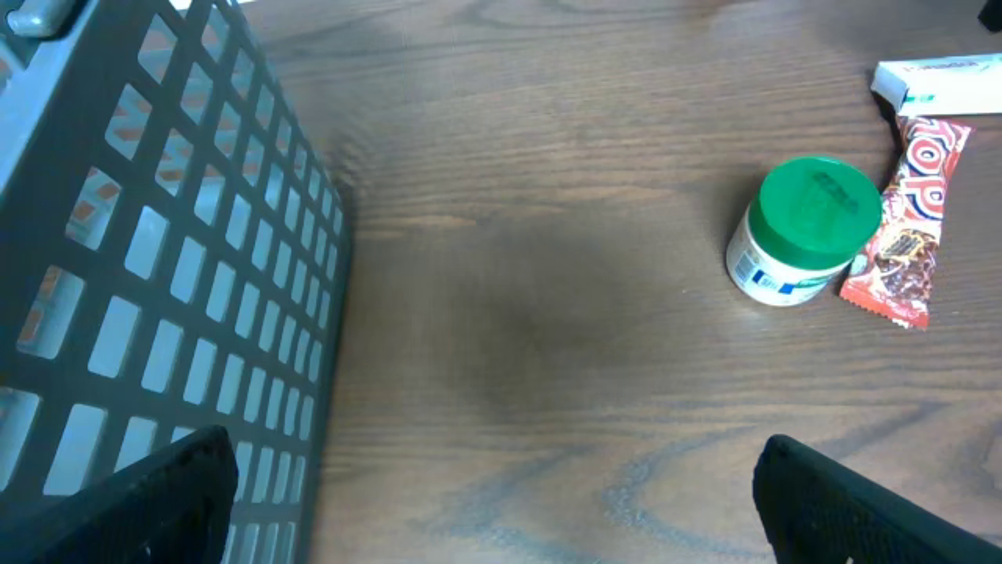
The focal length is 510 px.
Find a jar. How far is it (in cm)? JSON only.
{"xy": [808, 226], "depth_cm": 28.6}
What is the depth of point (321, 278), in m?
0.34
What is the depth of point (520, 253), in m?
0.40
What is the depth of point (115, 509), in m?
0.06
